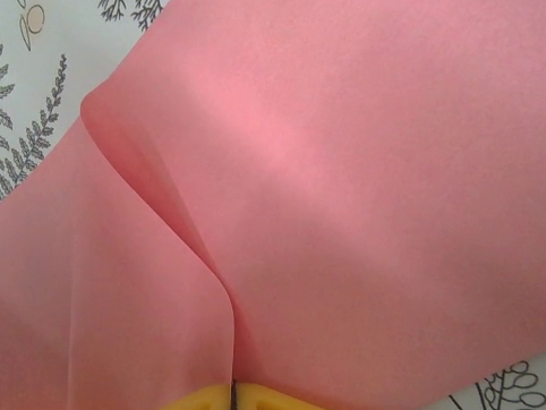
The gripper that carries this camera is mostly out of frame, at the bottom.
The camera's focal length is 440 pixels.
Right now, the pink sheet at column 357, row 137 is 0.059 m from the gripper tips.
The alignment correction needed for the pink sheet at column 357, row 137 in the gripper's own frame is 0.022 m to the right and 0.054 m up.
